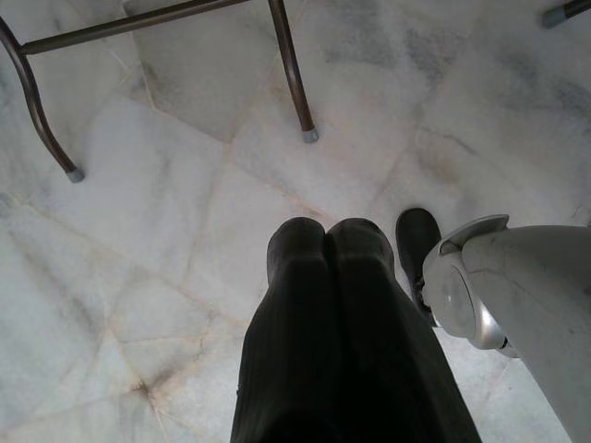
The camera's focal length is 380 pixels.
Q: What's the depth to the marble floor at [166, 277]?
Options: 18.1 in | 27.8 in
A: 27.8 in
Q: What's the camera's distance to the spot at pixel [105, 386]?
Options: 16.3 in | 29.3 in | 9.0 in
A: 29.3 in
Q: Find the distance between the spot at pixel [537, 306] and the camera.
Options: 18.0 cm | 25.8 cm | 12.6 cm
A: 18.0 cm
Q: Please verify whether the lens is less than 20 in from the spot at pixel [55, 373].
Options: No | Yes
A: No
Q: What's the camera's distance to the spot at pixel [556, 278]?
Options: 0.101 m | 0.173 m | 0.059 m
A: 0.173 m
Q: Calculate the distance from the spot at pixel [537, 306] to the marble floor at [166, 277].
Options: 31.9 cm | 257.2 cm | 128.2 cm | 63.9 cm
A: 63.9 cm
